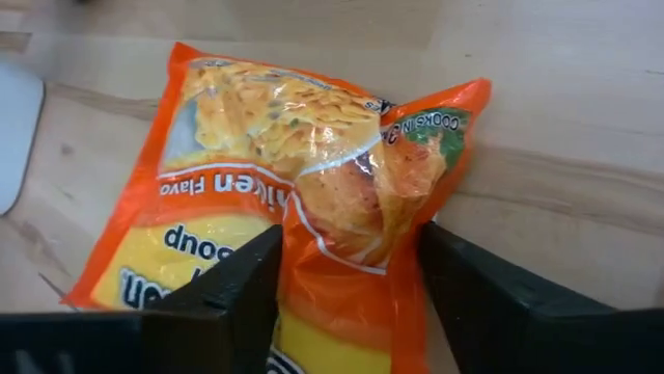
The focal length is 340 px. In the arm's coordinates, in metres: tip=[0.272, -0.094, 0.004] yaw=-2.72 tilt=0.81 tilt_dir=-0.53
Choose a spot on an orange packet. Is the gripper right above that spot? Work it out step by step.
Orange packet: at (301, 197)
Going straight down, the gripper lands at: (364, 246)
Gap right in the image: about -0.007 m
Gap up in the image: about 0.011 m
Image right, in the arm's axes = (cos(yaw), sin(yaw)) = (cos(-2.72), sin(-2.72)) = (-0.912, -0.409)
Image up, in the arm's axes = (-sin(yaw), cos(yaw)) = (0.409, -0.912)
Move = gap right * image right + gap up * image up = -0.007 * (-0.912, -0.409) + 0.011 * (0.409, -0.912) = (0.011, -0.007) m
New position = tip + move = (0.272, -0.094) + (0.011, -0.007) = (0.283, -0.101) m
Distance to move = sqrt(0.011^2 + (-0.007)^2) = 0.013 m
Lined up (within 0.02 m)? 0.013 < 0.02, so yes
